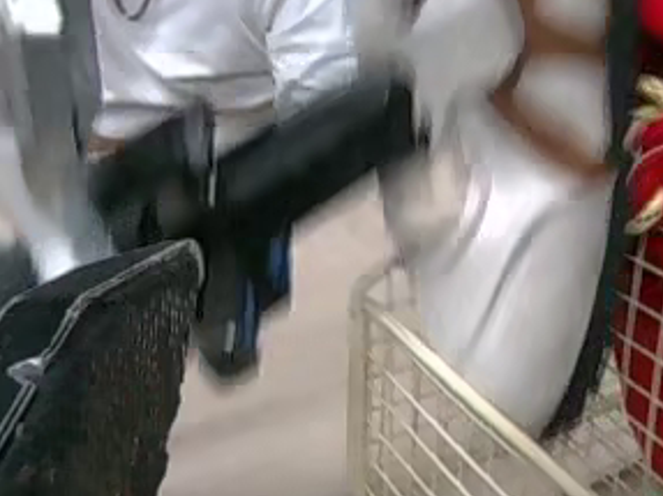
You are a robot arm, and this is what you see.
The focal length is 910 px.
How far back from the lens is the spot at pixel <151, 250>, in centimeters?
Approx. 9.6 cm.
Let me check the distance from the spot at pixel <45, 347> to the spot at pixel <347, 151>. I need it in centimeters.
Approx. 16.6 cm.
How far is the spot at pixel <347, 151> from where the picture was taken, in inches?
Approx. 9.2 in.
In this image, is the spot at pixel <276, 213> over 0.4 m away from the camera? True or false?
False.
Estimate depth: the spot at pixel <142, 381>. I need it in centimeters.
Approx. 8.8 cm.
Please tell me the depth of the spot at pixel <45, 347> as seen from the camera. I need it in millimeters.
Approx. 73 mm.
